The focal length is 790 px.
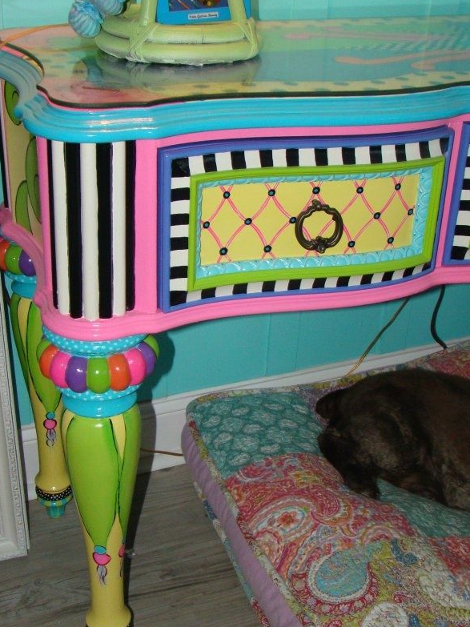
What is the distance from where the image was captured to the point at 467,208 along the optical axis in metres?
0.97

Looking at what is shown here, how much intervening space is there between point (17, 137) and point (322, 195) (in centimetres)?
44

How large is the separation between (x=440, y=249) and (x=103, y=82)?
460mm

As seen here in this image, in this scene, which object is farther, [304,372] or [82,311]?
[304,372]

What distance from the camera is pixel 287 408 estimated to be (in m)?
1.46

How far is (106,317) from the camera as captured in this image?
861mm

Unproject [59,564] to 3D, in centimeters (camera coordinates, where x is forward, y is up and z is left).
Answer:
(130, -41, 29)

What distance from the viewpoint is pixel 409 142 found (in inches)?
35.5

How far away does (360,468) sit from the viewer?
1.31m

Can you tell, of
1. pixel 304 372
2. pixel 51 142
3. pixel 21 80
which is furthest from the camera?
pixel 304 372

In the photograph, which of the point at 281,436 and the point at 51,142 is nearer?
the point at 51,142

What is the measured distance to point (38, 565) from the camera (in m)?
1.30

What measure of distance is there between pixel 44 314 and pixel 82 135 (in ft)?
0.73

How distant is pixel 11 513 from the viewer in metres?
1.29

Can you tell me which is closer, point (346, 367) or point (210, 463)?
point (210, 463)

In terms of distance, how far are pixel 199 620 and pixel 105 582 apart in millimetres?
226

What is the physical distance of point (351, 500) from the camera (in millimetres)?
1215

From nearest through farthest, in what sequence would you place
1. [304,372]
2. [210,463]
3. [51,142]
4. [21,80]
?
[51,142] → [21,80] → [210,463] → [304,372]

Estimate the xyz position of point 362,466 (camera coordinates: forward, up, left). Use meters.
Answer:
(1.31, -0.25, -0.21)

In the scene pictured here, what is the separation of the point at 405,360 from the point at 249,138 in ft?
3.41

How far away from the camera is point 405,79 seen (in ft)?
3.06

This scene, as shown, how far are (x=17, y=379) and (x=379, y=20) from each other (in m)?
0.86

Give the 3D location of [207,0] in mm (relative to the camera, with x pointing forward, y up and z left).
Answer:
(990, 394, 34)
